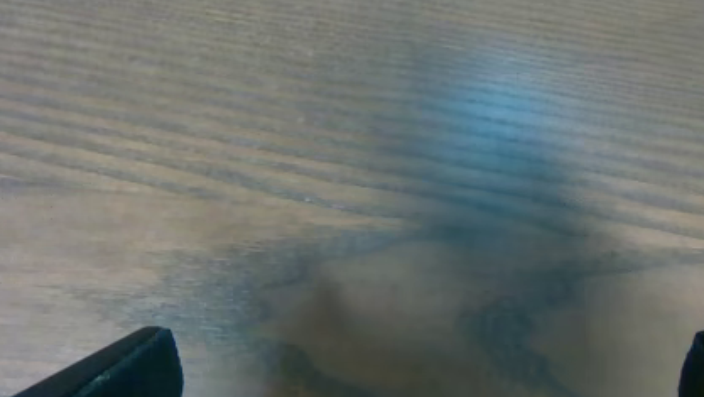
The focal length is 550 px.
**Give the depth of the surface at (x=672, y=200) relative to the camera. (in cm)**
19.5 cm.

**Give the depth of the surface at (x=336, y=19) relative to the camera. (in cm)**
22.6 cm.

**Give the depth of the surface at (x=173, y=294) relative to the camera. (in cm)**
18.6 cm.

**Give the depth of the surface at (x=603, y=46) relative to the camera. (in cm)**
22.1 cm.

